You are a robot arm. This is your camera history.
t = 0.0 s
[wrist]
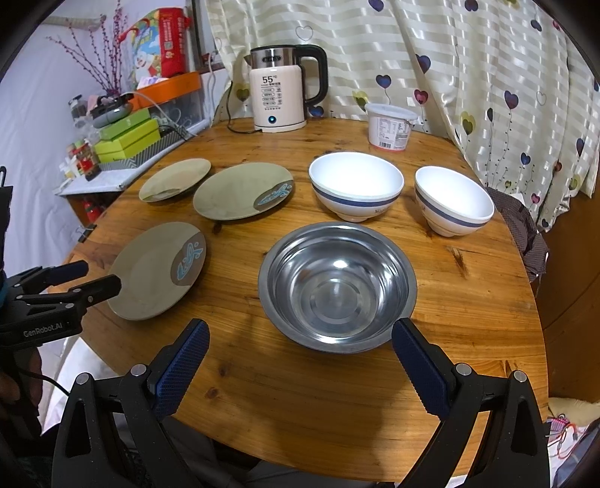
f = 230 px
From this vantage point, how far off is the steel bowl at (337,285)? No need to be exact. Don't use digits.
Twenty-one centimetres.
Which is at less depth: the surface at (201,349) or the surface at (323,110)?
The surface at (201,349).
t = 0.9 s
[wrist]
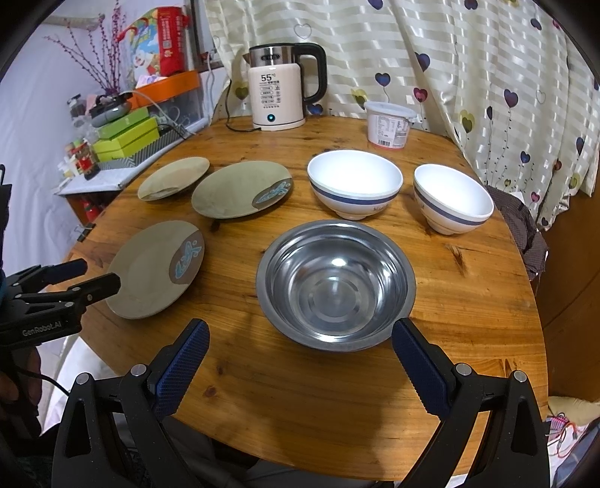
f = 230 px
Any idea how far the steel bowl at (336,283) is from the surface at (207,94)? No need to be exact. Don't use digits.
Eighty-nine centimetres.
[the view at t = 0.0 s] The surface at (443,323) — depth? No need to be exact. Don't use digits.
Eighteen centimetres.
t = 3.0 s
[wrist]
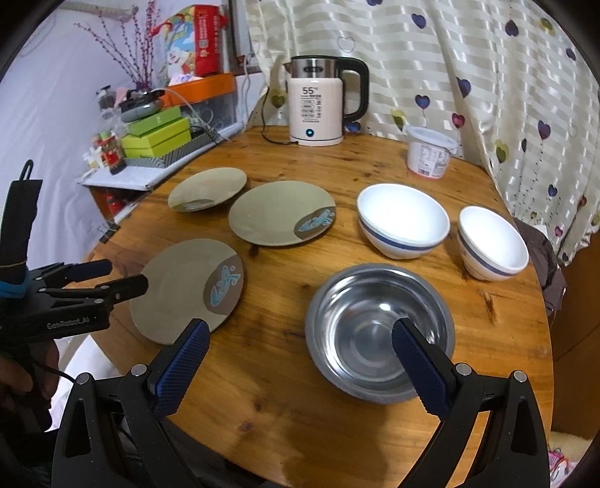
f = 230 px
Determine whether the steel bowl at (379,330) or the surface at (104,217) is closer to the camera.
The steel bowl at (379,330).
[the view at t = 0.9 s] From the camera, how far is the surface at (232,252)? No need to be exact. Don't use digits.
Twenty-six centimetres.
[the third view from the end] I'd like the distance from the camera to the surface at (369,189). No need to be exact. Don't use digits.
Twenty-seven centimetres.
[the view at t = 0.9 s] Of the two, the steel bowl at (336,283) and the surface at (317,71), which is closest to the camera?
The steel bowl at (336,283).
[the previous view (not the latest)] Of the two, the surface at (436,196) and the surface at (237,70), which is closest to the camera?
The surface at (436,196).
